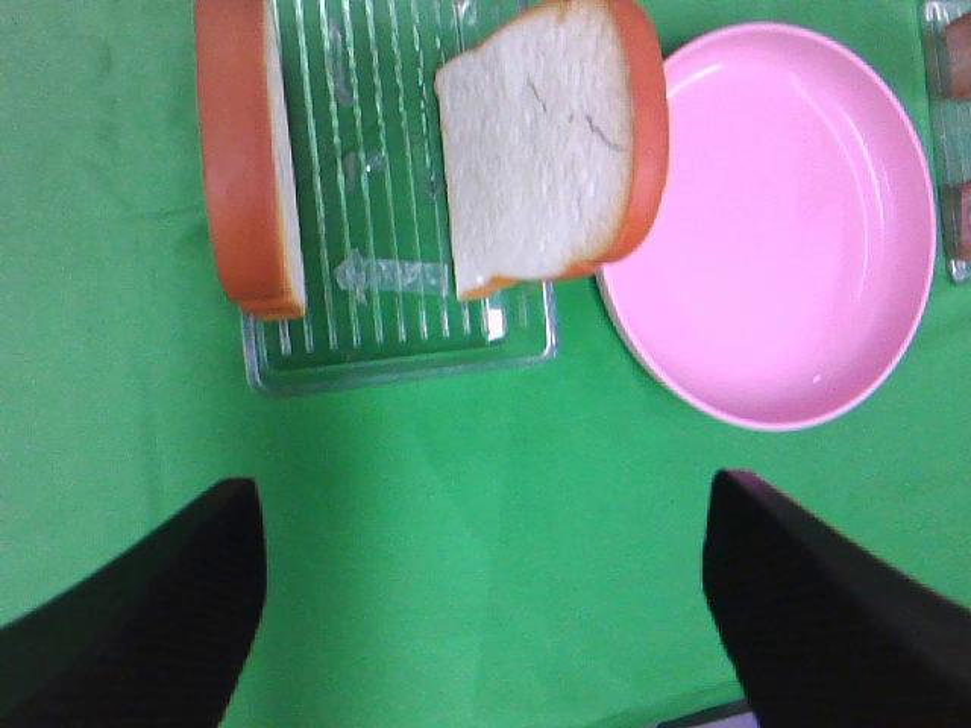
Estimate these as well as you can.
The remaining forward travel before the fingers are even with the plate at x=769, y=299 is 30 cm.
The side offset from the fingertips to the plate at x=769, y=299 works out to 17 cm to the right.
